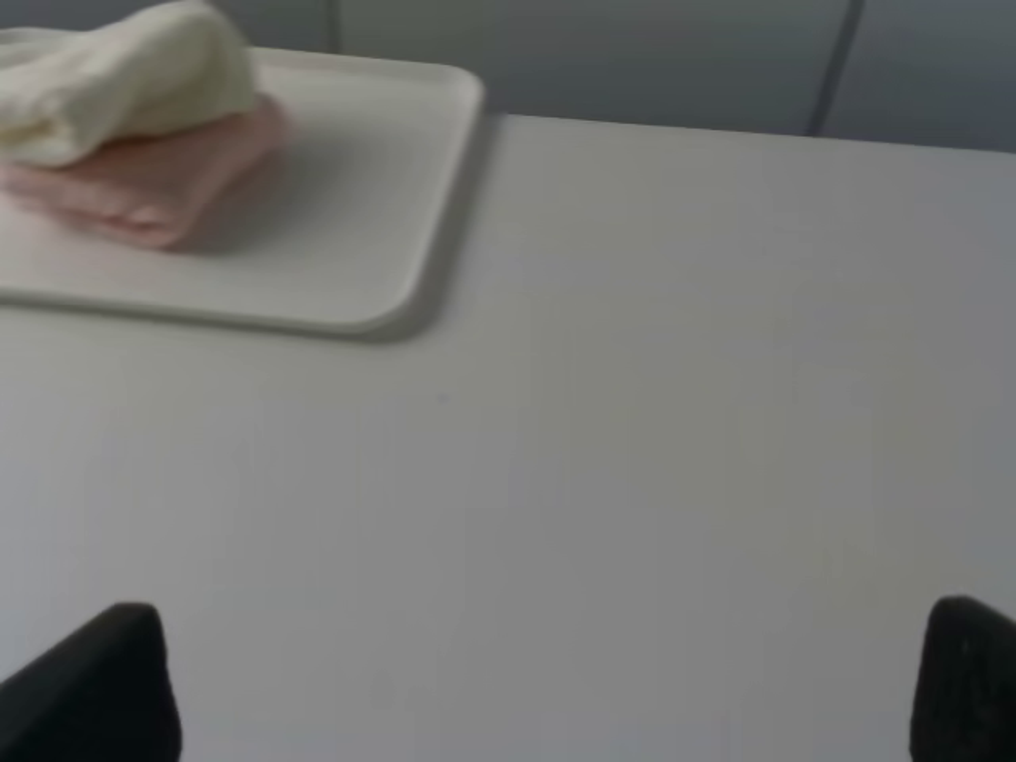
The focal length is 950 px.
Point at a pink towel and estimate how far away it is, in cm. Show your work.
Location: (143, 194)
Edges: (140, 140), (169, 246)
Size in pixels = √((169 - 140)² + (246 - 140)²) = 110 px
Real size ≈ 6.0 cm
Distance from the camera = focal length × real size / size in pixels = 950 × 6.0 / 110 = 51.8 cm
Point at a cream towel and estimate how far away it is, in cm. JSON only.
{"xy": [161, 72], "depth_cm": 49.5}
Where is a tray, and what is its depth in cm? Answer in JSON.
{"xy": [319, 245], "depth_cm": 55.5}
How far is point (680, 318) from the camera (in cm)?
52.1
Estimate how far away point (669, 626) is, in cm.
40.2
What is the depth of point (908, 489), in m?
0.45
